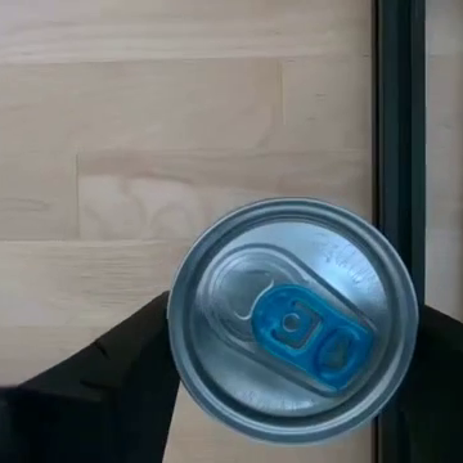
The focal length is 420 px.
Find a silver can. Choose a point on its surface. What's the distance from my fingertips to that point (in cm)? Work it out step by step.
Where the fingertips would meet: pixel (288, 305), depth ≈ 10.9 cm
Silver can: pixel (293, 310), depth ≈ 8.3 cm
Ahead = object depth − fingertip depth = 8.3 − 10.9 = -2.6 cm
Right of the fingertips ≈ -0.1 cm
Down from the fingertips ≈ -0.3 cm
Straight-line distance = √(ahead² + right² + down²) = √((-2.6)² + (-0.1)² + (-0.3)²) = 2.6 cm
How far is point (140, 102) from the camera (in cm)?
21.6
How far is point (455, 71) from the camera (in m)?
0.204
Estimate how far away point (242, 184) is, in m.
0.217
